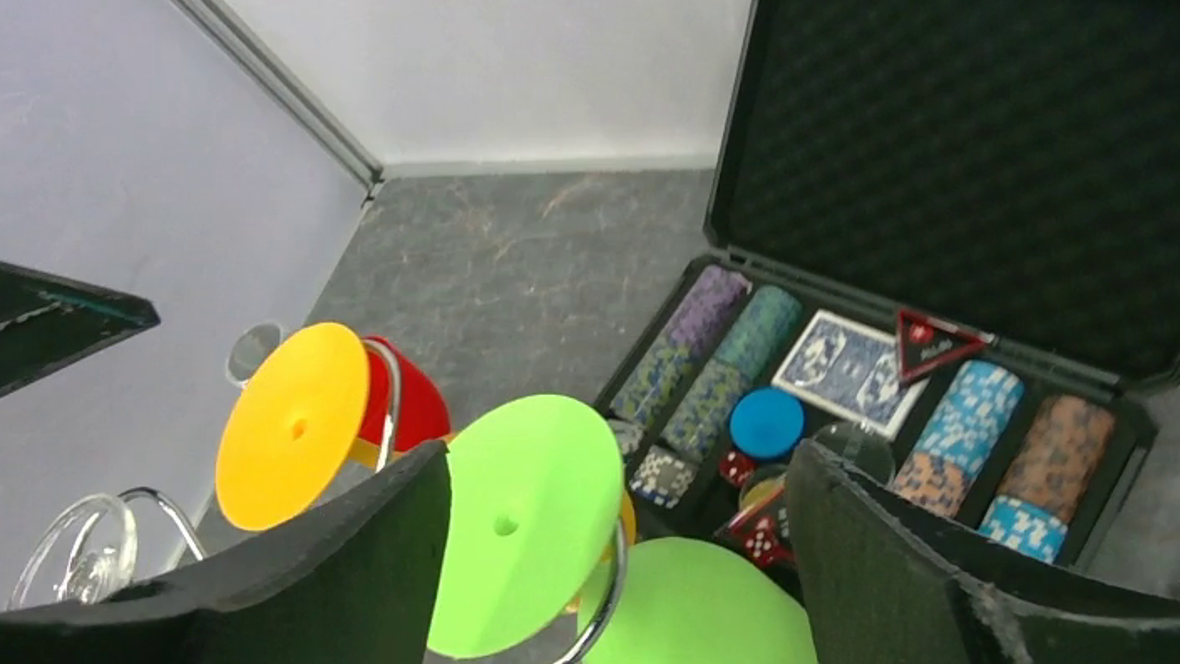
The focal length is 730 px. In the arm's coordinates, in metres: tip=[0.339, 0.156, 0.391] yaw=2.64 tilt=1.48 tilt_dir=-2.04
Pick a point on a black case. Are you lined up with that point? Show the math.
Black case: pixel (1011, 144)
Spot straight below the gripper: (767, 615)
Error right in the image ≈ 0.163 m
Error up in the image ≈ 0.294 m
Image right, in the arm's axes = (cos(yaw), sin(yaw)) = (cos(2.64), sin(2.64)) = (-0.877, 0.481)
Image up, in the arm's axes = (-sin(yaw), cos(yaw)) = (-0.481, -0.877)
Move = error right · image right + error up · image up = 0.163 · (-0.877, 0.481) + 0.294 · (-0.481, -0.877) = (-0.284, -0.179) m
Target = tip + move = (0.339, 0.156) + (-0.284, -0.179) = (0.055, -0.023) m
Distance to move = √((-0.284)² + (-0.179)²) = 0.336 m
Lined up (within 0.02 m)? 0.336 ≥ 0.02, so no
